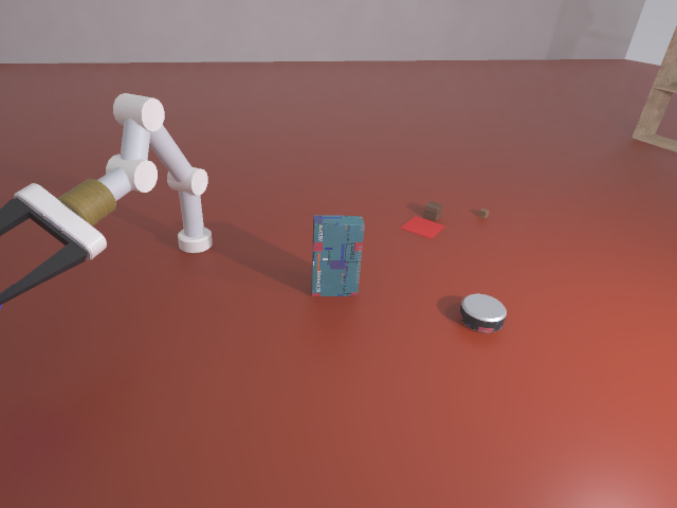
For this photo, is the can at (482, 313) or the tile at (422, 228) closer to the camera?
The can
How far into the scene is the box at (336, 255), counting from the camera, in centimetres?
87.6cm
Quick one: depth of the spot at pixel (158, 121), in centimetres?
81.3cm
Camera-wise, the spot at pixel (465, 217) or the spot at pixel (451, 497), which is closer?
The spot at pixel (451, 497)
